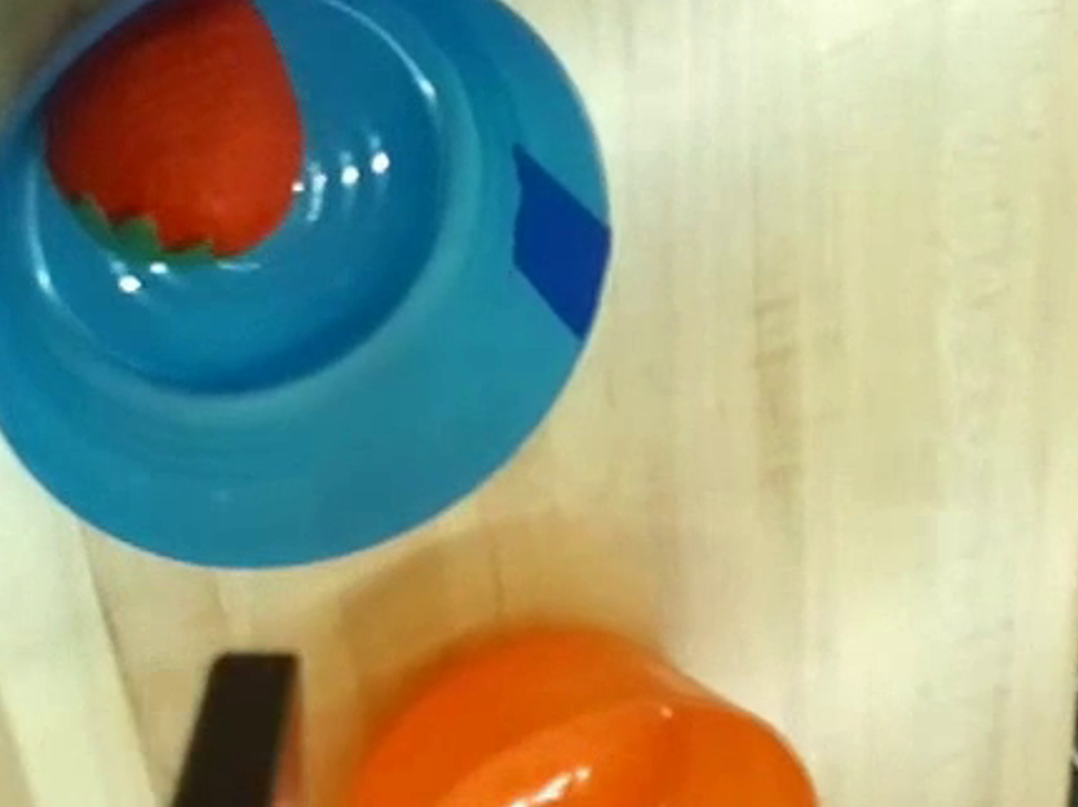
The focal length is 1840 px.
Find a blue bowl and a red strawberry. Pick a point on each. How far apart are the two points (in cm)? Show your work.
Blue bowl: pixel (264, 402), depth: about 38.7 cm
Red strawberry: pixel (176, 126), depth: about 31.2 cm
Offset across the image: about 4.2 cm
Depth offset = 38.7 - 31.2 = 7.5 cm
Total distance = sqrt(offset across the image^2 + depth offset^2) = sqrt(4.2^2 + 7.5^2) = 8.6 cm
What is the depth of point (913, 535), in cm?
48.2
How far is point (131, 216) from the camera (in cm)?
31.8
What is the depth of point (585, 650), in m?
0.45
